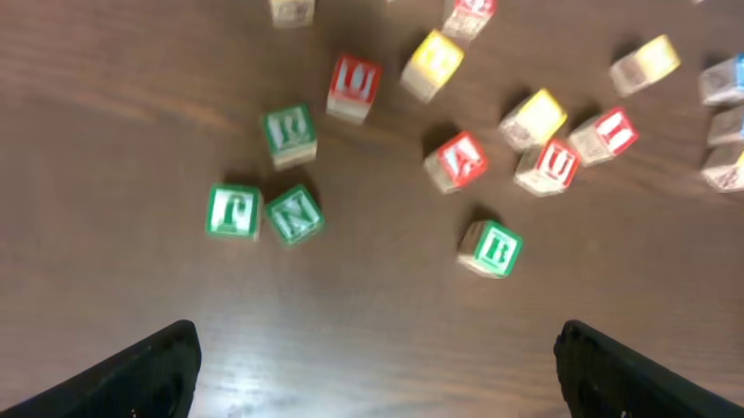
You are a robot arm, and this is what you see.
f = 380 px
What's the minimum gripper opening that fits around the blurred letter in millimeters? 30 mm
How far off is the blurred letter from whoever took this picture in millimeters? 244 mm
